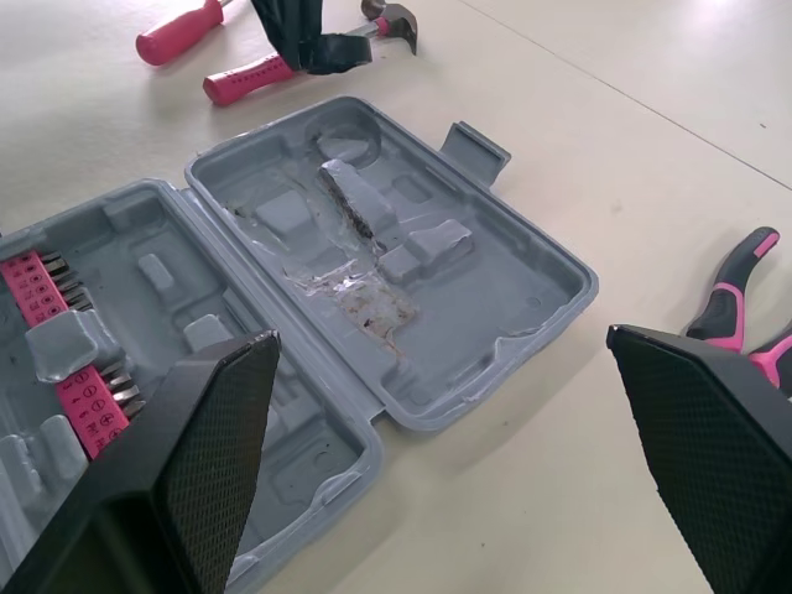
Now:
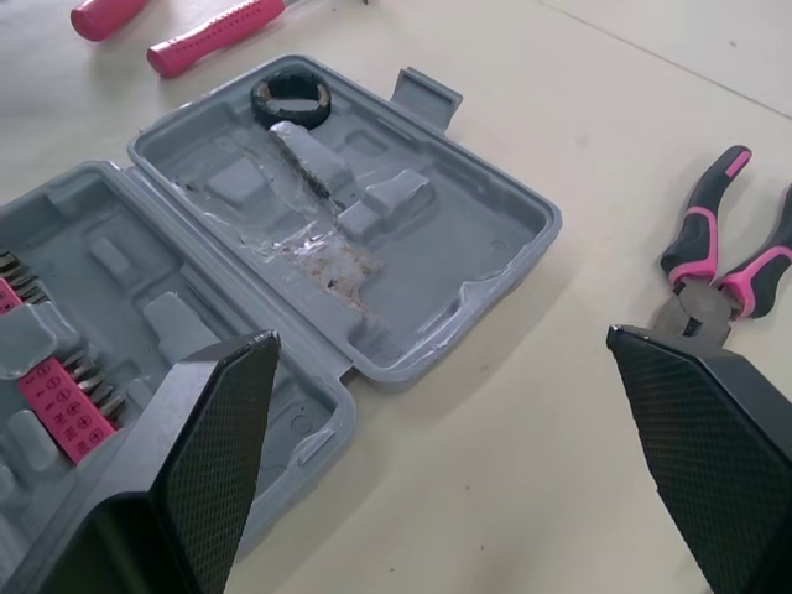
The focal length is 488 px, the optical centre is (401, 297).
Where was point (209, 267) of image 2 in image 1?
[252, 294]
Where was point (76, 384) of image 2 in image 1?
[111, 395]
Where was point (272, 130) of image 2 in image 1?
[323, 167]
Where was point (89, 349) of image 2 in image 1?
[126, 361]
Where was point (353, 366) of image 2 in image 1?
[384, 410]
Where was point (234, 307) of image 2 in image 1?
hidden
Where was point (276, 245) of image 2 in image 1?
[316, 279]
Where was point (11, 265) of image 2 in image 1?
[61, 269]
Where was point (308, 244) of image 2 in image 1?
[348, 281]
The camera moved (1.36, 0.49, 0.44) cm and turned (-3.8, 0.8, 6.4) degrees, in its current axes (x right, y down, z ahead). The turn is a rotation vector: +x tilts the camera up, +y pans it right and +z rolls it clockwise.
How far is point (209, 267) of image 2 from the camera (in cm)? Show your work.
Same point in image 1: (252, 294)
Lens distortion: small
With the camera's turn undone = (252, 294) rotated by (3.8, -0.8, -6.4) degrees = (243, 279)
Disparity in x = 243 - 209 = 34 px
Pixels from centre = 243 - 401 = -158 px
Depth = (focal length · move right - pixels from centre · move ahead) / disparity = (488 · 1.36 - (-158) · 0.44) / 34 = (663.68 - (-69.52)) / 34 = 733.2 / 34 = 21.6 cm
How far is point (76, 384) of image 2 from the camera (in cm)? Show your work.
Same point in image 1: (111, 395)
Lens distortion: small
With the camera's turn undone = (111, 395) rotated by (3.8, -0.8, -6.4) degrees = (117, 394)
Disparity in x = 117 - 76 = 41 px
Pixels from centre = 117 - 401 = -284 px
Depth = (focal length · move right - pixels from centre · move ahead) / disparity = (488 · 1.36 - (-284) · 0.44) / 41 = (663.68 - (-124.96)) / 41 = 788.64 / 41 = 19.2 cm
